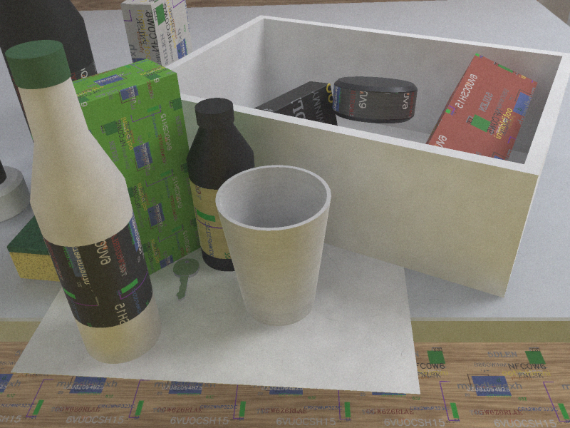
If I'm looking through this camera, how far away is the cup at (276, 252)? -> 37 centimeters
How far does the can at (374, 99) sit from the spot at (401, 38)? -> 15 centimeters
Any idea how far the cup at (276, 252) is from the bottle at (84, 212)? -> 13 centimeters
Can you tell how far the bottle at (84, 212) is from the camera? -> 33 centimeters
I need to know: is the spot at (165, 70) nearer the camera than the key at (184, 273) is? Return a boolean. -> true
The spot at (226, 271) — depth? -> 49 centimeters
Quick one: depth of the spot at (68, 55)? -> 48 centimeters
